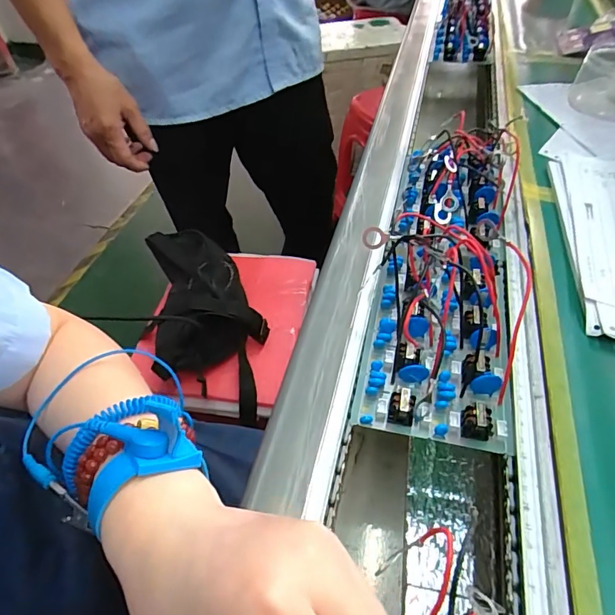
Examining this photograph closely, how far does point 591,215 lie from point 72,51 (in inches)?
25.29

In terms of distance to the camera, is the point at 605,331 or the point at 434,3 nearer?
the point at 605,331

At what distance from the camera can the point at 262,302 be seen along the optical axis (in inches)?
28.53

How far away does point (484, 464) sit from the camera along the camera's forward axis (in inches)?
13.97

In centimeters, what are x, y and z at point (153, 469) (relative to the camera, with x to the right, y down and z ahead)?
(-6.8, 7.2, 19.3)

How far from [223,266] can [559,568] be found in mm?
557

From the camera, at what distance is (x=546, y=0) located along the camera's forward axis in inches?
35.48

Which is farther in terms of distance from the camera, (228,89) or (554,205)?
(228,89)

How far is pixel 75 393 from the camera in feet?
0.87

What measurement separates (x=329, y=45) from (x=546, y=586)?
5.014ft

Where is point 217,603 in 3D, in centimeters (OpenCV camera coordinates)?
(-2.7, 8.7, 12.9)

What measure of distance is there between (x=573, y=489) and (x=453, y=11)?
732 mm

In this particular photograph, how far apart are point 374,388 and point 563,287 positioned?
0.540 ft

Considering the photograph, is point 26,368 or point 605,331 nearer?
point 26,368

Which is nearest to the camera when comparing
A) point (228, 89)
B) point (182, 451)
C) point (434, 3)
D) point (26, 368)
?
point (182, 451)

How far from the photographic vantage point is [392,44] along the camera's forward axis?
1.38 meters

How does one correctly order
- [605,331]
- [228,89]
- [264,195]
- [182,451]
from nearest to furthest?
[182,451] < [605,331] < [228,89] < [264,195]

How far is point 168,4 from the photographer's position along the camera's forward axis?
0.57 m

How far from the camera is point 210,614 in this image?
0.13 metres

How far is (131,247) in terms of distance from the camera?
5.737 feet

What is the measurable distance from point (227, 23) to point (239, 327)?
413mm

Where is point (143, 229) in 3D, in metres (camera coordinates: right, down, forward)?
(-0.662, -0.314, 1.756)

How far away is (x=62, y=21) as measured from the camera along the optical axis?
1.849 feet
